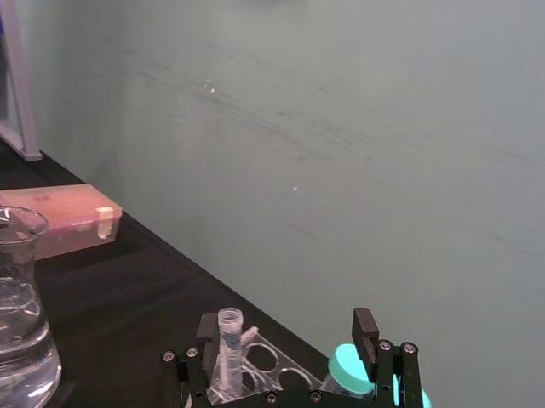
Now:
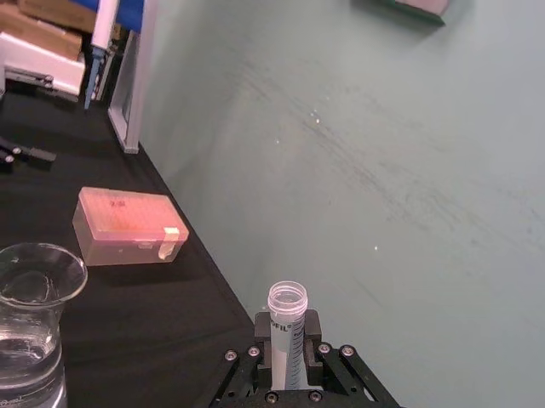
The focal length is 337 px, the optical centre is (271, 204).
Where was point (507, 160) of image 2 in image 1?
[374, 82]
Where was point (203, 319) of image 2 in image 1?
[159, 277]
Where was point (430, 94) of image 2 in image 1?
[302, 42]
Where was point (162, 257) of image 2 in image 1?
[103, 237]
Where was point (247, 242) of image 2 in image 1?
[180, 223]
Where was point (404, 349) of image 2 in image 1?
[340, 264]
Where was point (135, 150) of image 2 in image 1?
[39, 157]
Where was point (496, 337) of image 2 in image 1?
[402, 226]
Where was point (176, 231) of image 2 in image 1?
[109, 209]
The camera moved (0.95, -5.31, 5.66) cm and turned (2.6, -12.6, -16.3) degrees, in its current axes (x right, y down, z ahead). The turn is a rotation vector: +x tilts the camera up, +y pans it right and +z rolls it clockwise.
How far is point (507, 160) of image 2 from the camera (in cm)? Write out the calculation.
Same point in image 1: (374, 82)
Lens distortion: small
With the camera's turn undone = (374, 82) rotated by (-2.6, 12.6, 16.3) degrees = (492, 134)
Parallax in y = 134 - 160 = -26 px
Pixels from centre = 134 - 204 = -70 px
Depth = (focal length × move down - pixels from centre × move ahead) / parallax = (337 × (-5.31) - (-70) × 5.66) / (-26) = (-1789.47 - (-396.2)) / (-26) = -1393.27 / (-26) = 53.6 cm
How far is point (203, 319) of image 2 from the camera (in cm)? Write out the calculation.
Same point in image 1: (159, 277)
Lens distortion: small
With the camera's turn undone = (159, 277) rotated by (-2.6, 12.6, 16.3) degrees = (218, 266)
Parallax in y = 266 - 319 = -53 px
Pixels from centre = 266 - 204 = 62 px
Depth = (focal length × move down - pixels from centre × move ahead) / parallax = (337 × (-5.31) - 62 × 5.66) / (-53) = (-1789.47 - 350.92) / (-53) = -2140.39 / (-53) = 40.4 cm
